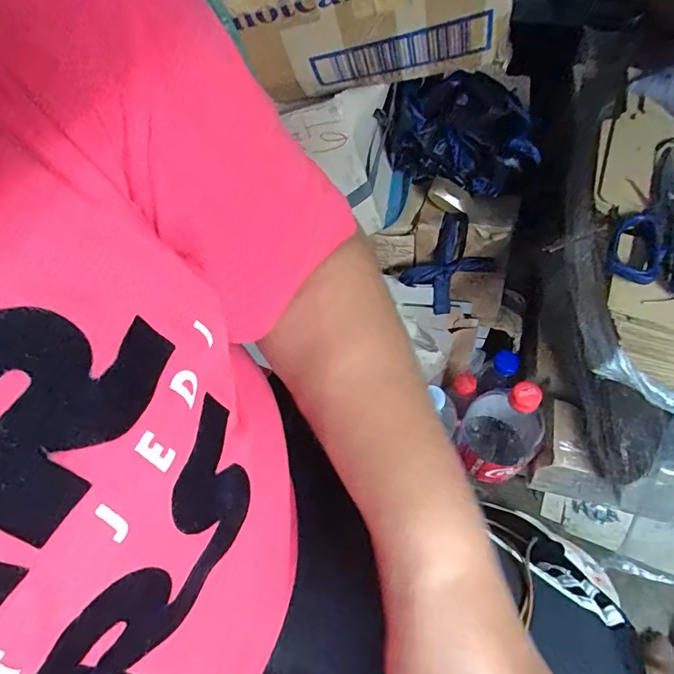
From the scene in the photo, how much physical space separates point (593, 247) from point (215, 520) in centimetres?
37.4

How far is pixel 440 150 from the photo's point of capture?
0.534 m

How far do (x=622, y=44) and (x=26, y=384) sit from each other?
83.4 cm

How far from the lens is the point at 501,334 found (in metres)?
0.627

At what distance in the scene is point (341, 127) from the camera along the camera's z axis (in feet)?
1.421

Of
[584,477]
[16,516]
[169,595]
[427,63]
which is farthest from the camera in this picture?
[584,477]

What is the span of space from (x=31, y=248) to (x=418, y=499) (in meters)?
0.169

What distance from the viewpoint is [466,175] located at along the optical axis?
1.805 ft

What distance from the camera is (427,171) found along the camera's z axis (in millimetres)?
565

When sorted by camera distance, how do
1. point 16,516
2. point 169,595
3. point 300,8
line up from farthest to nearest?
point 300,8 → point 169,595 → point 16,516

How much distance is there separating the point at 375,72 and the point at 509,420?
17.85 inches

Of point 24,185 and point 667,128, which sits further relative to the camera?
point 667,128

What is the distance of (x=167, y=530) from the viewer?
0.154 meters

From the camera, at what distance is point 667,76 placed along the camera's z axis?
1.543ft

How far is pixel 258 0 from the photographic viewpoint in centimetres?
37.4

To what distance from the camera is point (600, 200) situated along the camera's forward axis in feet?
1.327

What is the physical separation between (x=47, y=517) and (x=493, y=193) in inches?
21.36

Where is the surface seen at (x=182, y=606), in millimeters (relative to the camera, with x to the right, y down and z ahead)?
(-56, 98, 169)

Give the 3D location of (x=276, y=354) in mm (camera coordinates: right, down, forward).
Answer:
(-35, 10, 270)

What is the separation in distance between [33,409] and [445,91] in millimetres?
503

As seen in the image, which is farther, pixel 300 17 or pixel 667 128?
pixel 667 128

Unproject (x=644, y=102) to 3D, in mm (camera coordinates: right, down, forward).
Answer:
(306, -233, 463)
